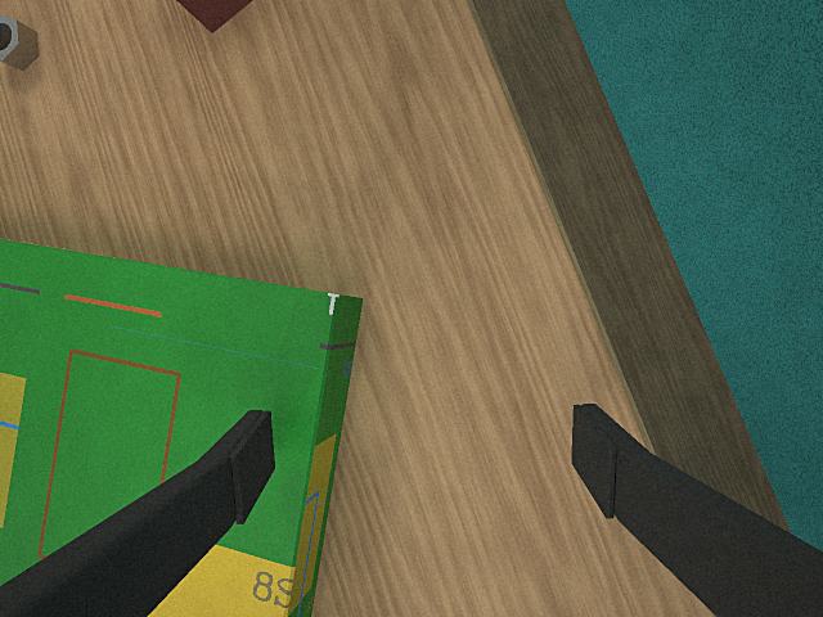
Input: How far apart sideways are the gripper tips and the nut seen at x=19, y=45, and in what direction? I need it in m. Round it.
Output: 0.15 m to the left.
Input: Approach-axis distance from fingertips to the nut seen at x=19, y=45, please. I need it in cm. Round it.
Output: 7 cm.
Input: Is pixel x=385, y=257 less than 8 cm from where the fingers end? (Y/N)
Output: Y.
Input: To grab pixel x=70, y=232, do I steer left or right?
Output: Left.
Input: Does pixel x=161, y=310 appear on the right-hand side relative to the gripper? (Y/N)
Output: N.
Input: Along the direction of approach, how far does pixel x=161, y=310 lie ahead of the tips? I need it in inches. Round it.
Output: 1 in.
